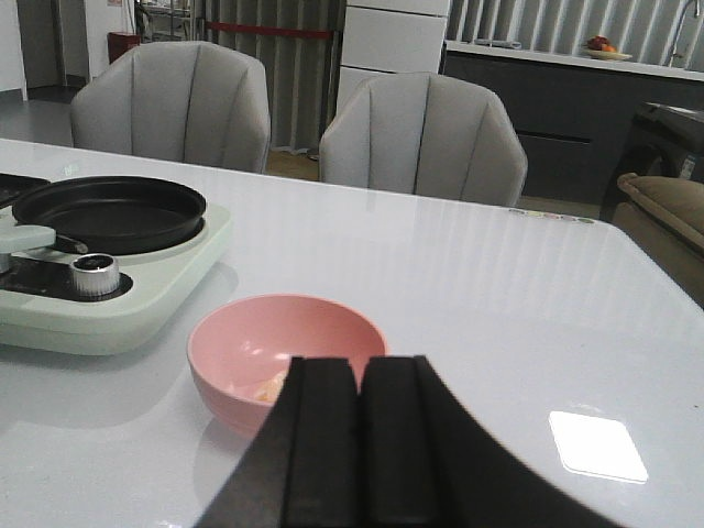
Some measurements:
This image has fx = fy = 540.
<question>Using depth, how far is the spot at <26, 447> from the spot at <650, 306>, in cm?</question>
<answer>61 cm</answer>
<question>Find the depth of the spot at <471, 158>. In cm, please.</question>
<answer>129 cm</answer>
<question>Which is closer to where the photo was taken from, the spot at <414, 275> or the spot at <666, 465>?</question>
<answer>the spot at <666, 465></answer>
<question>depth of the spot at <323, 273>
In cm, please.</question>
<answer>60 cm</answer>
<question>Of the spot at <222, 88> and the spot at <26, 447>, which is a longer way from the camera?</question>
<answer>the spot at <222, 88></answer>
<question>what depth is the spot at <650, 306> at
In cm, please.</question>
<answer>61 cm</answer>
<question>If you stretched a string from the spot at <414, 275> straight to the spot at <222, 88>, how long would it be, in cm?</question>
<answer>92 cm</answer>
